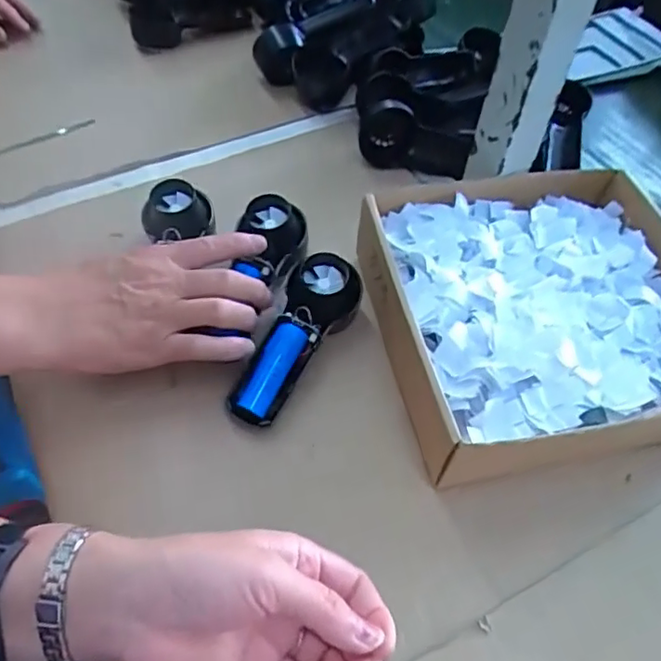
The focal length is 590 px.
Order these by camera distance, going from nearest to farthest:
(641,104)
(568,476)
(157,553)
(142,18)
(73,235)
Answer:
1. (157,553)
2. (568,476)
3. (73,235)
4. (142,18)
5. (641,104)

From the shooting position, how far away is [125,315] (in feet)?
1.342

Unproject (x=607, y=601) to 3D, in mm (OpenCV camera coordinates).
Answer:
(175, 171, 375)

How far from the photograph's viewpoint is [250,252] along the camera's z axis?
0.468 m

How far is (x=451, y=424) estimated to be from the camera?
1.174ft

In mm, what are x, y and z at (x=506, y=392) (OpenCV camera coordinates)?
(117, 41, 393)

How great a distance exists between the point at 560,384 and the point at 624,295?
0.109 metres

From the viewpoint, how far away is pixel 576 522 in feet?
1.322

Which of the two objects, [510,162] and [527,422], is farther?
[510,162]

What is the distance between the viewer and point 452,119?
0.631 metres

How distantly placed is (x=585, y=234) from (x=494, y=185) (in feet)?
0.281

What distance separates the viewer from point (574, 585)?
0.379 meters

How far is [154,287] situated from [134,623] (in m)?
0.217

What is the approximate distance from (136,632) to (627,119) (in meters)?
0.844

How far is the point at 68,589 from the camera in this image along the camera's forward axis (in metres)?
0.283

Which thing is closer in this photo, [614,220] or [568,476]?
[568,476]

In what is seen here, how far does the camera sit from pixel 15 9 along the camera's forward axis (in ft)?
2.363

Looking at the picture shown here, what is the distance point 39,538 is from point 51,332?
140 millimetres

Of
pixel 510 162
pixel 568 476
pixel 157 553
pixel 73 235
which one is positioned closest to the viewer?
pixel 157 553

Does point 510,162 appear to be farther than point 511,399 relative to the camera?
Yes

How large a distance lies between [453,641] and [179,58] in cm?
69.2

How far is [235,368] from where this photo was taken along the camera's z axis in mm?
445

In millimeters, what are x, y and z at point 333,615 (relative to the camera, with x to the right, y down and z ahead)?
(2, 137, 287)
